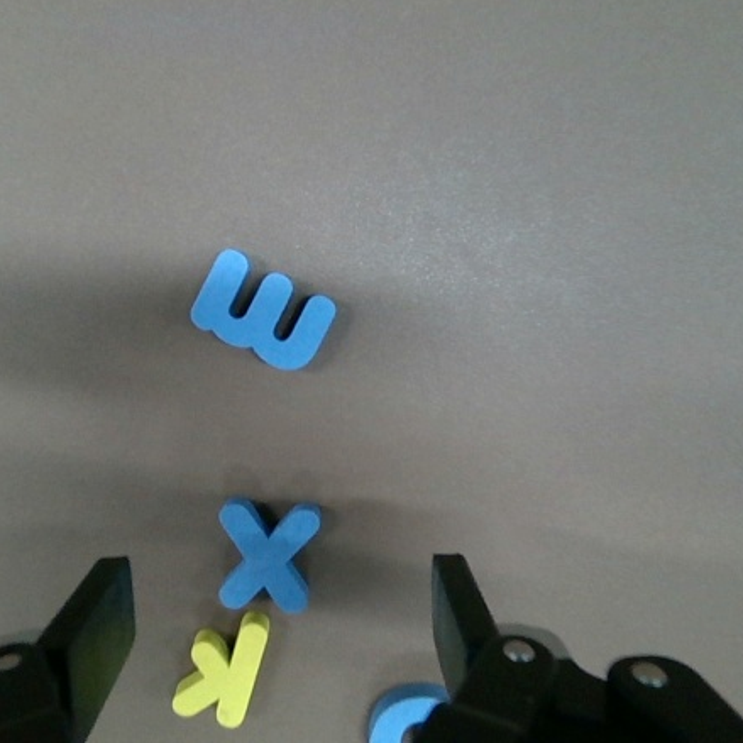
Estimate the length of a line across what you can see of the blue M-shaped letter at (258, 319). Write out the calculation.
Physical span ≈ 2.3 cm
Endpoints: (244, 348), (282, 274)
Span in the image = √((282 - 244)² + (348 - 274)²) = 83 px
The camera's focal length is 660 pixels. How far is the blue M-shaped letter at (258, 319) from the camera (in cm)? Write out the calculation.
Distance = focal length × physical span / span in the image = 660 × 2.3 / 83 = 18.3 cm
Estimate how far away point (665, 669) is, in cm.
10.1
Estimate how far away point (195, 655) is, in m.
0.192
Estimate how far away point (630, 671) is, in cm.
10.3
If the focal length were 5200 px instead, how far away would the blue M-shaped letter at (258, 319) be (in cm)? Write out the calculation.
Distance = focal length × physical span / span in the image = 5200 × 2.3 / 83 = 144.1 cm
